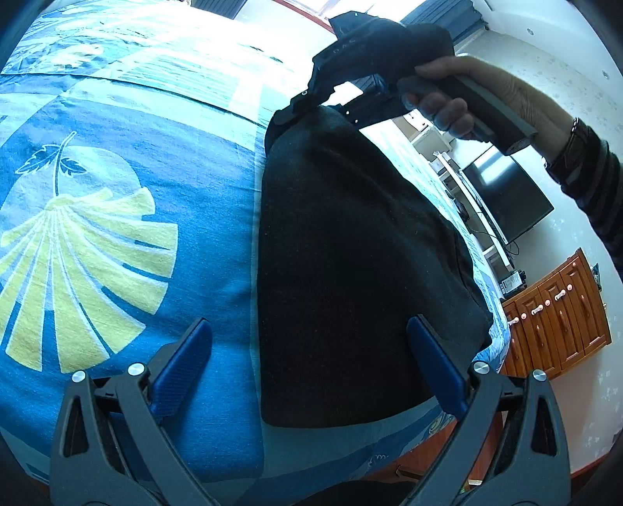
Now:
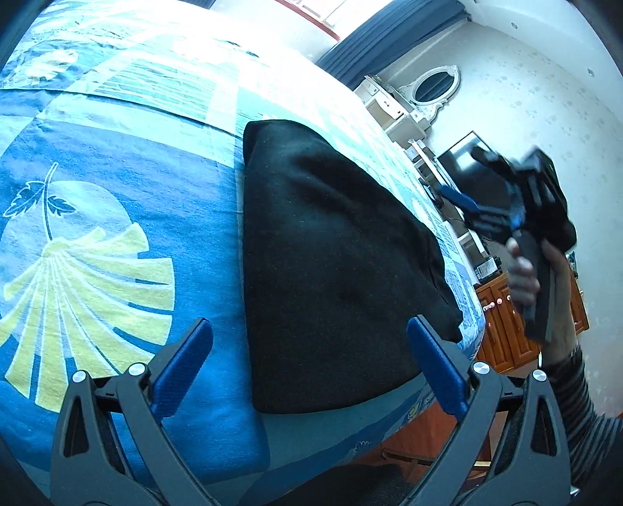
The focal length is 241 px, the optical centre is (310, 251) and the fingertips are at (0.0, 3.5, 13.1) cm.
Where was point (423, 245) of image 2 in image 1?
[451, 243]
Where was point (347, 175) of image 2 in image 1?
[372, 162]
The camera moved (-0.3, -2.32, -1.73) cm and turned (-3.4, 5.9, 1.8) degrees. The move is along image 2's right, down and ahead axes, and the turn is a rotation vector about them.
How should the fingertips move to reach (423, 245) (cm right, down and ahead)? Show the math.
In image 1: (451, 243)
Lens distortion: too large to triangulate
Depth ~ 27.8 cm
Right of the camera ~ 14.2 cm
Down from the camera ~ -0.8 cm
From the fingertips = (right, down, depth) - fingertips = (14.2, -0.8, 27.8) - (0.0, 3.5, 13.1) = (14.2, -4.3, 14.7) cm
Between the fingers? no
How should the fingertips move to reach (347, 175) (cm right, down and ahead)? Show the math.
In image 1: (372, 162)
Lens distortion: too large to triangulate
Depth ~ 21.0 cm
Right of the camera ~ 3.4 cm
Down from the camera ~ -7.0 cm
From the fingertips = (right, down, depth) - fingertips = (3.4, -7.0, 21.0) - (0.0, 3.5, 13.1) = (3.4, -10.5, 7.9) cm
Between the fingers? no
